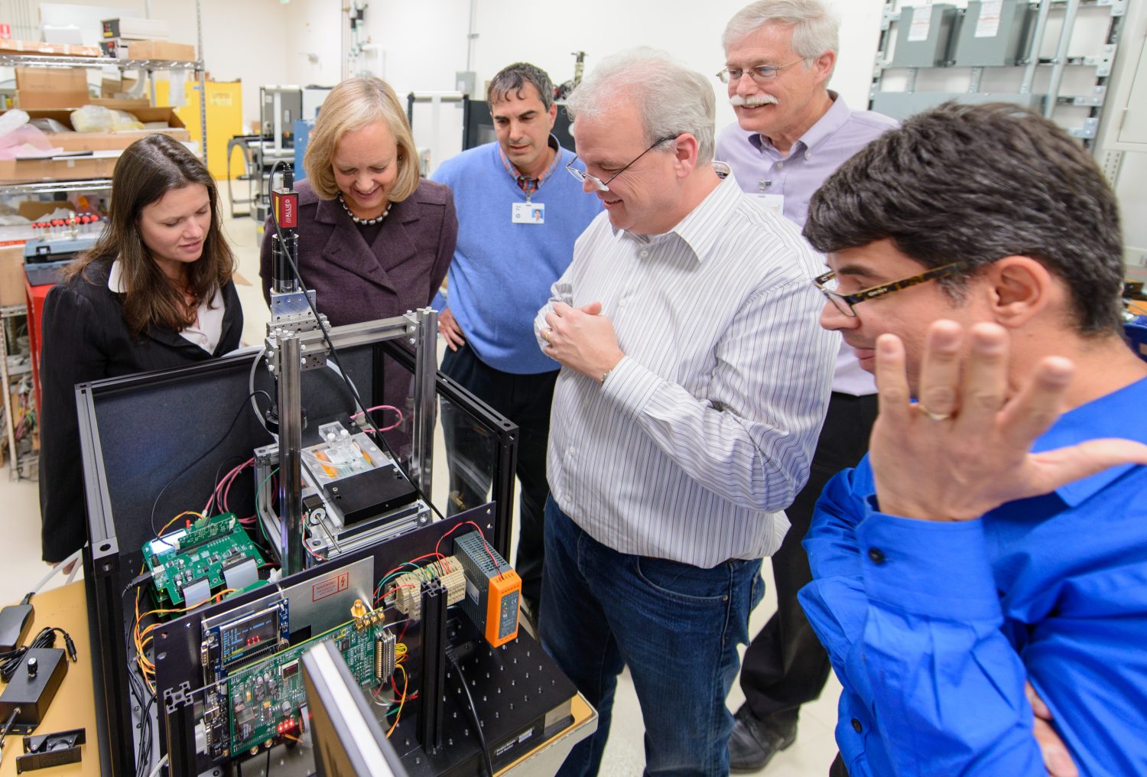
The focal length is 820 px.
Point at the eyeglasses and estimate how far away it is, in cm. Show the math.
Position in the image: (878, 290)
Opposite edges: (826, 296), (966, 268)
Span in pixels = √((966 − 826)² + (296 − 268)²) = 143 px
Physical span ≈ 15.4 cm
Distance from the camera = focal length × physical span / span in pixels = 820 × 15.4 / 143 = 88.3 cm
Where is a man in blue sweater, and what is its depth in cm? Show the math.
Position in the image: (507, 291)
Opposite edges: (521, 62), (530, 613)
Span in pixels = √((530 − 521)² + (613 − 62)²) = 551 px
Physical span ≈ 131.0 cm
Distance from the camera = focal length × physical span / span in pixels = 820 × 131.0 / 551 = 195.0 cm
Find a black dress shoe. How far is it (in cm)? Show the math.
Position in the image: (755, 742)
Opposite edges: (729, 753), (795, 724)
Span in pixels = √((795 − 729)² + (753 − 724)²) = 72 px
Physical span ≈ 16.0 cm
Distance from the camera = focal length × physical span / span in pixels = 820 × 16.0 / 72 = 182.2 cm
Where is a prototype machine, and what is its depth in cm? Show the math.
Position in the image: (302, 557)
Opposite edges: (141, 378), (495, 768)
Span in pixels = √((495 − 141)² + (768 − 378)²) = 527 px
Physical span ≈ 75.8 cm
Distance from the camera = focal length × physical span / span in pixels = 820 × 75.8 / 527 = 117.9 cm
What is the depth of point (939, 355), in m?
0.69
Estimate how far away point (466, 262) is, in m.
1.99
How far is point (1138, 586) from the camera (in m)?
0.70
